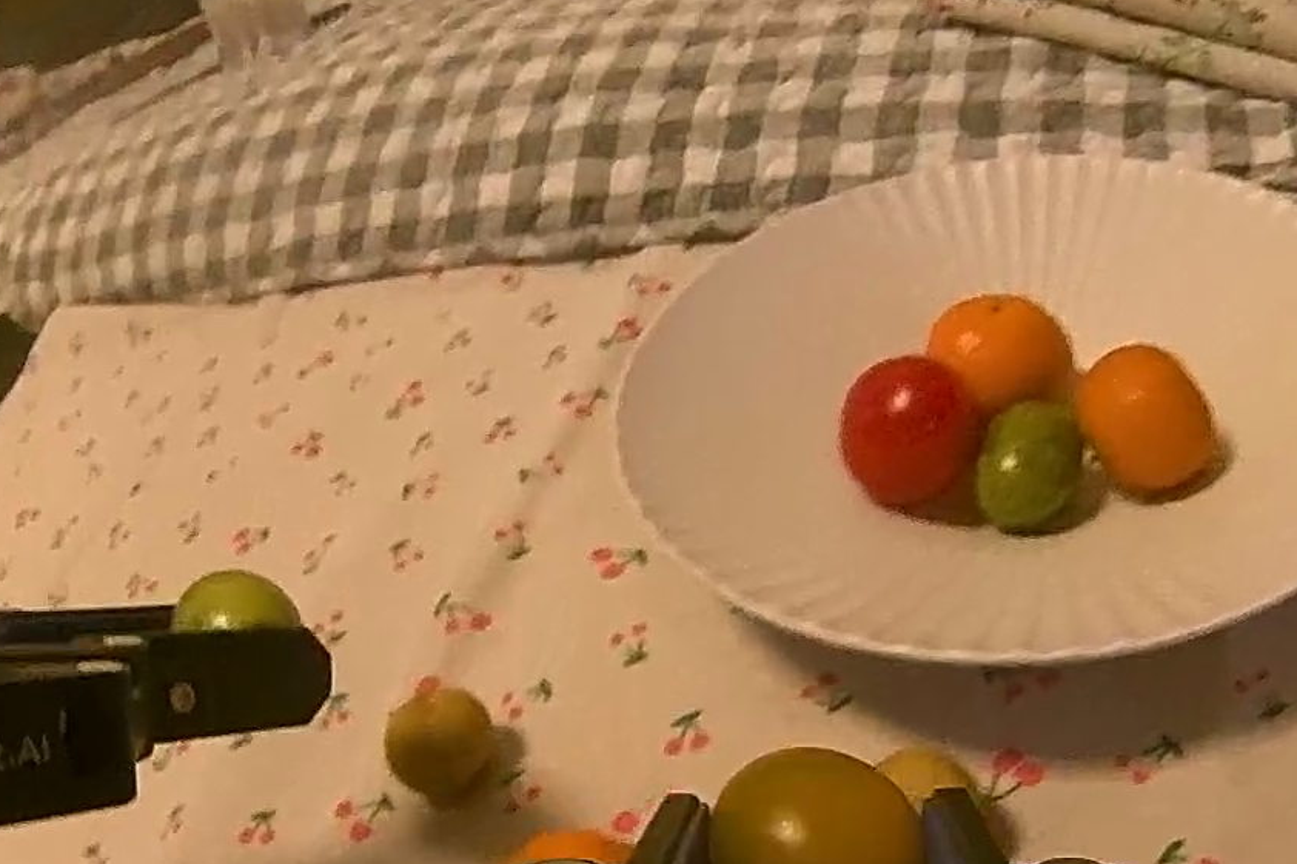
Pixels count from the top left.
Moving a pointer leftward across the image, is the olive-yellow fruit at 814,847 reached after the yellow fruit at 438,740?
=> no
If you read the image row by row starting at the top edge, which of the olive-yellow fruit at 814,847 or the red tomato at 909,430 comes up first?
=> the red tomato
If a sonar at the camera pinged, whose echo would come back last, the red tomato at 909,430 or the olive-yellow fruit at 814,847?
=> the red tomato
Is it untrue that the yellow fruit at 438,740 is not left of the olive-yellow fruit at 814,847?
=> yes
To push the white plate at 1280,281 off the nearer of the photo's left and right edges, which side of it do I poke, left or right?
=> left
